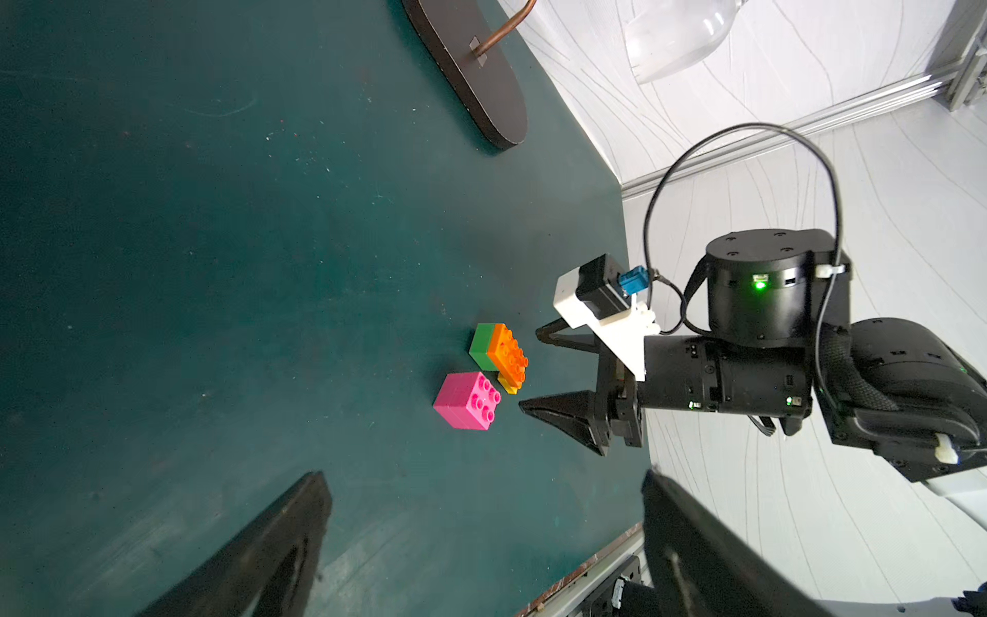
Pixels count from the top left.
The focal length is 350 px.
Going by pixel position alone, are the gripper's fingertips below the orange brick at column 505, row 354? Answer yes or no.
Yes.
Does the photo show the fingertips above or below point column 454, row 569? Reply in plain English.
In the photo, the fingertips are above point column 454, row 569.
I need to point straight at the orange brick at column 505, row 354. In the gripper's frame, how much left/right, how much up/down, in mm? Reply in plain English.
Aligning the claw with the orange brick at column 505, row 354 in the end effector's frame takes 15 mm right and 97 mm down.
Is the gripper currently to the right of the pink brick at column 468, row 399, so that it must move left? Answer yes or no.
yes
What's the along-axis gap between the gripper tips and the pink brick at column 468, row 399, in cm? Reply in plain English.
The along-axis distance from the fingertips to the pink brick at column 468, row 399 works out to 13.7 cm.
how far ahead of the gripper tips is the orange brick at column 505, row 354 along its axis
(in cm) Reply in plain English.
The axial distance from the jaws to the orange brick at column 505, row 354 is 19.8 cm.
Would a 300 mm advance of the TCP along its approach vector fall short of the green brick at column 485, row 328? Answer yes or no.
no
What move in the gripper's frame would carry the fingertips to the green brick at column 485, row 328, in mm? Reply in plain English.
The TCP reaches the green brick at column 485, row 328 after a tool-frame translation of 4 mm left, 82 mm down and 214 mm forward.
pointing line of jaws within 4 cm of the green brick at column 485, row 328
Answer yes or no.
no
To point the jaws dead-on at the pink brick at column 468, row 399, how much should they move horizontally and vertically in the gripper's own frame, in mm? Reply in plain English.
Aligning the claw with the pink brick at column 468, row 399 in the gripper's frame takes 16 mm left and 93 mm down.
